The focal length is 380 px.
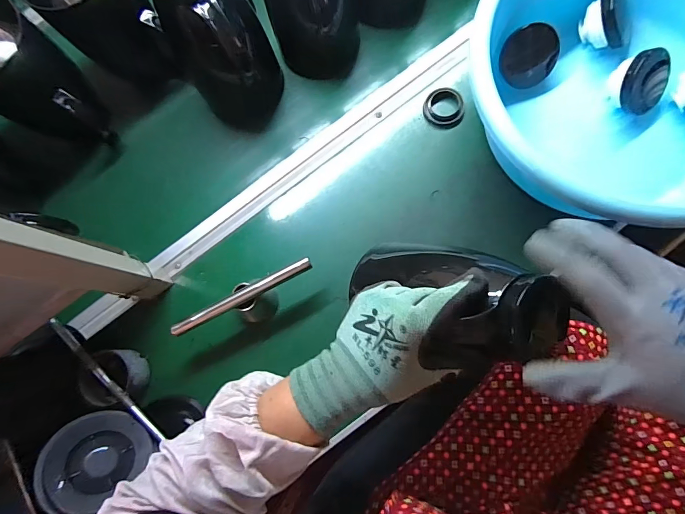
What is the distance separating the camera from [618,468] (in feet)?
1.340

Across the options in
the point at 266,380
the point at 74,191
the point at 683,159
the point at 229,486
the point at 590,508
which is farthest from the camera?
the point at 74,191

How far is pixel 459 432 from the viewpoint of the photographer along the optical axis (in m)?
0.386

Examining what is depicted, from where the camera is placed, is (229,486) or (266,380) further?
(266,380)

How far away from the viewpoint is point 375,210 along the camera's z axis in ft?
1.844

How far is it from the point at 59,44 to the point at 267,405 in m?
0.572

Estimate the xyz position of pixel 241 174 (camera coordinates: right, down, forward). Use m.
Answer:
(-0.166, -0.135, 0.631)

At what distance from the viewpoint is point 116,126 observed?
2.115 feet

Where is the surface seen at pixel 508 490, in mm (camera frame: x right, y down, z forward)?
(166, 234, 372)

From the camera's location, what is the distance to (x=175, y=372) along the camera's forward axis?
1.726 ft

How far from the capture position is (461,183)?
1.815 feet

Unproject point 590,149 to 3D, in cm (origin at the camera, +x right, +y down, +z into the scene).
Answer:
(34.4, -14.7, 53.9)

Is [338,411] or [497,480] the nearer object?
[338,411]

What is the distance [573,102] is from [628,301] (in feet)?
1.314

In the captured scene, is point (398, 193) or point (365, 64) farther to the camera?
point (365, 64)

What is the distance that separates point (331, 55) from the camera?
1.933 feet

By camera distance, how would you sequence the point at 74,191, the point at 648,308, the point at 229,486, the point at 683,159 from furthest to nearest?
1. the point at 74,191
2. the point at 683,159
3. the point at 229,486
4. the point at 648,308

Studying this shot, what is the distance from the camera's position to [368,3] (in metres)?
0.585

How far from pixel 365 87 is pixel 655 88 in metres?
0.403

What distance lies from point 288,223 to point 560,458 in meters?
0.446

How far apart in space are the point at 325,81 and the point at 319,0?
7.04 inches

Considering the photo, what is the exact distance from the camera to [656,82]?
0.517m

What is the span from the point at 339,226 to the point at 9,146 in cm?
49.2
